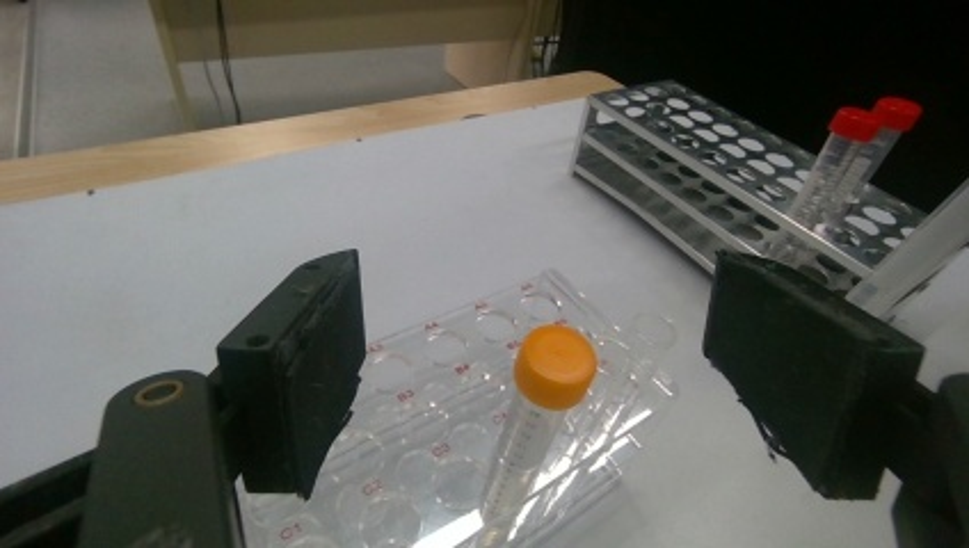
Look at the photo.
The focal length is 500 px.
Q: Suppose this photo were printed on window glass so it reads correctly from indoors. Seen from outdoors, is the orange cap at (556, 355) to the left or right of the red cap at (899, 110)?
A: right
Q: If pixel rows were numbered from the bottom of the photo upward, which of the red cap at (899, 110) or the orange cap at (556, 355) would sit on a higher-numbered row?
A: the red cap
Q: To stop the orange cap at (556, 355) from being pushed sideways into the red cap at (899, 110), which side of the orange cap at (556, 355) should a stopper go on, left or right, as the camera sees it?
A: right
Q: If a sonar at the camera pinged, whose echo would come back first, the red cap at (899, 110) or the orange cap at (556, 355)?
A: the orange cap
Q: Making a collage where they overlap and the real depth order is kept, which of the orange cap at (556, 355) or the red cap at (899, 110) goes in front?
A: the orange cap
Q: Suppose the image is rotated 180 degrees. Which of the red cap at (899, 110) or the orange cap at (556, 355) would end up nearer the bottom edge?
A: the red cap
